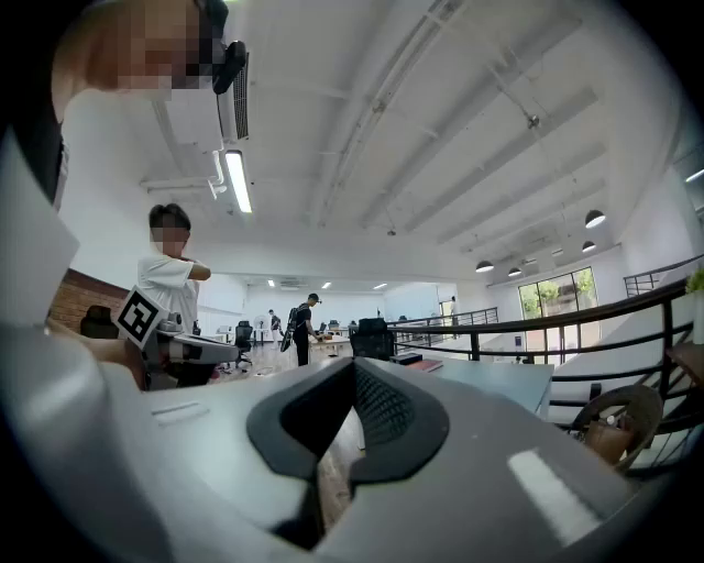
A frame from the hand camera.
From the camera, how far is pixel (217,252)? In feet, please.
9.7

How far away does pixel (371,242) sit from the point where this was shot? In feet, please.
14.6

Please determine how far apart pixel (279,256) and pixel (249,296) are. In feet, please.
10.7

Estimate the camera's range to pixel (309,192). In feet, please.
9.8

